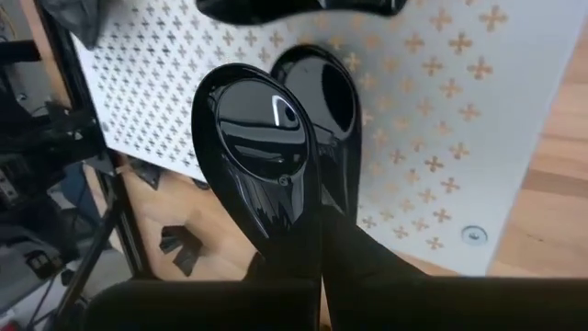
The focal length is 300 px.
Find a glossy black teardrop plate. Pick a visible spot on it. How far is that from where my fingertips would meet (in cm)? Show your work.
Where the fingertips would meet: at (321, 218), depth ≈ 10.9 cm
Glossy black teardrop plate: at (310, 73), depth ≈ 13.8 cm
Ahead = object depth - fingertip depth = 13.8 - 10.9 = 2.9 cm
Right of the fingertips ≈ -0.2 cm
Down from the fingertips ≈ -6.3 cm
Total distance = √(ahead² + right² + down²) = √(2.9² + (-0.2)² + (-6.3)²) = 6.9 cm
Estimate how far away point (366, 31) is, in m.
0.120
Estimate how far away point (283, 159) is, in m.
0.129
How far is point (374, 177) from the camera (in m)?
0.144
